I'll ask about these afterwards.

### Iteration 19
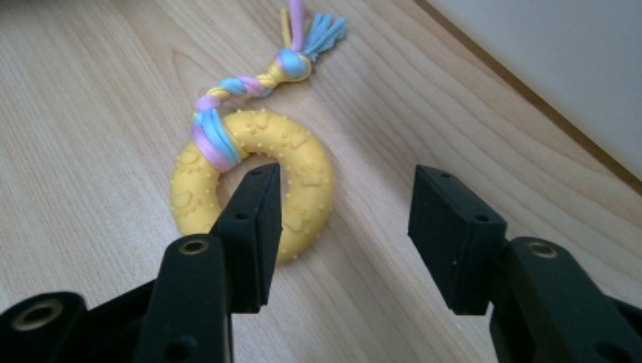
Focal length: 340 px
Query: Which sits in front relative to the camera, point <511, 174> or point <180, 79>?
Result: Point <511, 174>

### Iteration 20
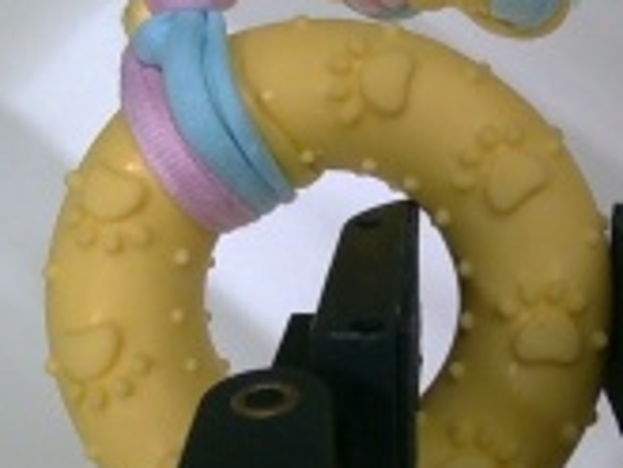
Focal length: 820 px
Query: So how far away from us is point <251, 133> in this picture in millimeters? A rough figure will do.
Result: 95 mm
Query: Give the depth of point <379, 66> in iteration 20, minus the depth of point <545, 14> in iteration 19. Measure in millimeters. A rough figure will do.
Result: -27 mm
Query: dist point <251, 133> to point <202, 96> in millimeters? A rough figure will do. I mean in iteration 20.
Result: 7 mm
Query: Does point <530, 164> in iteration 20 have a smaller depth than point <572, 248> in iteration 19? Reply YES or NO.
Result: YES
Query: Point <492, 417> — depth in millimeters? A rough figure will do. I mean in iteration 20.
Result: 92 mm
